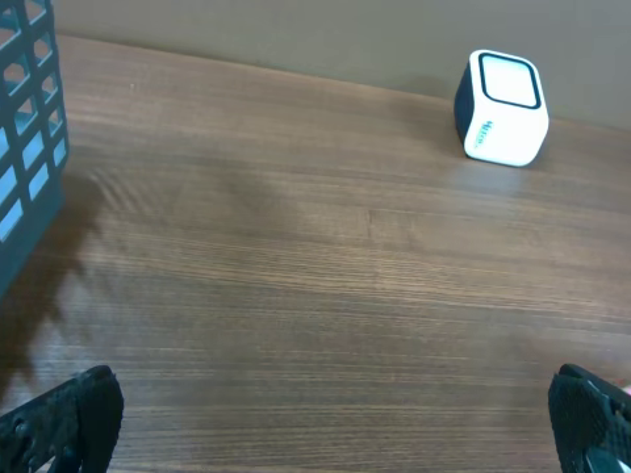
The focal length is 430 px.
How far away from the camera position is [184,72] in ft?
1.718

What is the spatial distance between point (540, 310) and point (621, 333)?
0.066 metres

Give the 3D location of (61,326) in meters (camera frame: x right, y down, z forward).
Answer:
(-0.148, 0.052, 0.256)

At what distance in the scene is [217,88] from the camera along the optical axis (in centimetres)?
50.9

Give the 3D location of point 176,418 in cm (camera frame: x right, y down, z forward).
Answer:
(-7.2, 9.5, 22.7)

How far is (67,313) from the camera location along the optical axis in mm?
262

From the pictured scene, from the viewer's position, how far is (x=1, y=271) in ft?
0.829

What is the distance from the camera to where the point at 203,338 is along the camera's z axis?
26.4cm

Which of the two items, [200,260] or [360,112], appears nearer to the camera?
[200,260]

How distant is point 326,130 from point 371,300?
9.40 inches

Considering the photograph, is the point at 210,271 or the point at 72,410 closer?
the point at 72,410

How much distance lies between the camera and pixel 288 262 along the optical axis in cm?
32.2

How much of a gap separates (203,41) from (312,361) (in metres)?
0.469

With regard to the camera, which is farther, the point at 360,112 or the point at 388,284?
the point at 360,112

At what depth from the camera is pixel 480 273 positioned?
346 millimetres

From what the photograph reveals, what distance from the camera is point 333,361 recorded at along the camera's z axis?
0.266 metres

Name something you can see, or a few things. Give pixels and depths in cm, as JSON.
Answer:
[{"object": "scanner", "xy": [502, 108], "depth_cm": 45.5}]

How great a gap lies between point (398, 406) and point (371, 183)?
226 millimetres
